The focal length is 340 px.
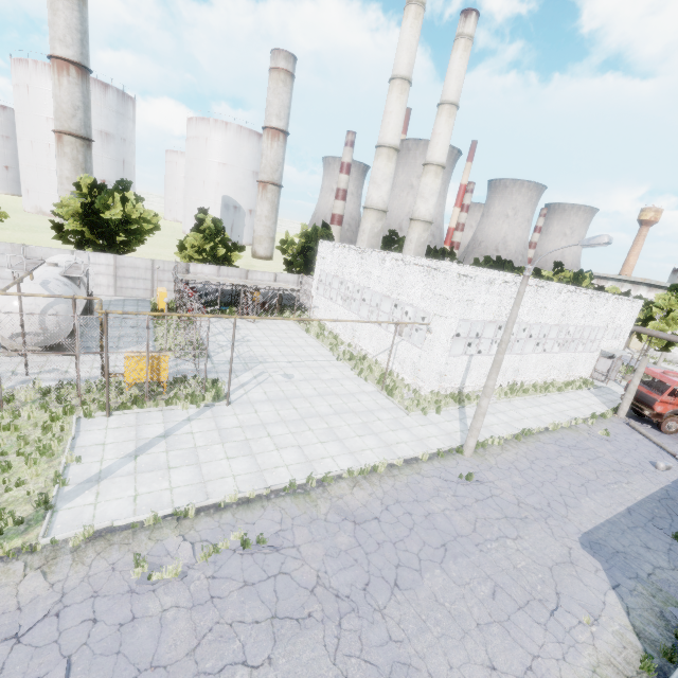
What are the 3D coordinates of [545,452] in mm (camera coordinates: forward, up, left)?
(17609, -5916, -10703)

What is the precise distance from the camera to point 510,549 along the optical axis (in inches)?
440

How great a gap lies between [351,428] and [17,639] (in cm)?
1211

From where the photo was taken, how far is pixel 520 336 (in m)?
37.0

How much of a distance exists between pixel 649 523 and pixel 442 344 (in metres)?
11.9

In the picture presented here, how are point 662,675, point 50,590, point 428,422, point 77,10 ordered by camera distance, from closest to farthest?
point 50,590
point 662,675
point 428,422
point 77,10

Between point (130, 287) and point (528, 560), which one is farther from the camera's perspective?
point (130, 287)

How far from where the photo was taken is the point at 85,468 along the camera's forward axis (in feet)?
36.9

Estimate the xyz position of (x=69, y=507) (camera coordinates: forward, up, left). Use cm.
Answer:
(977, -487, 777)

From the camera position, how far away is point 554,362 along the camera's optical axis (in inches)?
1121

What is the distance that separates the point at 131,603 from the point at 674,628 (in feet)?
47.4

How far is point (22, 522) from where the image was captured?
9.06 meters

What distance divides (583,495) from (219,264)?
3406 centimetres

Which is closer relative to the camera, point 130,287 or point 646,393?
point 646,393

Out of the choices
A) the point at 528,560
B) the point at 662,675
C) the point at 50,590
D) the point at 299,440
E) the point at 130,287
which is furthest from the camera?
the point at 130,287

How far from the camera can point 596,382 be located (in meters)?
31.7

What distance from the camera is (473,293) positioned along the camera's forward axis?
67.8ft

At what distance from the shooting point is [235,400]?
1706 centimetres

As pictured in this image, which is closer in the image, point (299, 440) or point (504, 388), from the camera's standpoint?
point (299, 440)

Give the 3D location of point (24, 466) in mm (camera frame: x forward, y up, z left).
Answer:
(10883, -4098, 10084)

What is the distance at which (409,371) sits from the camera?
22.9 m

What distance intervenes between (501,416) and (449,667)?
15412mm

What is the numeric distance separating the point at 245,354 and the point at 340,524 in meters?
14.6
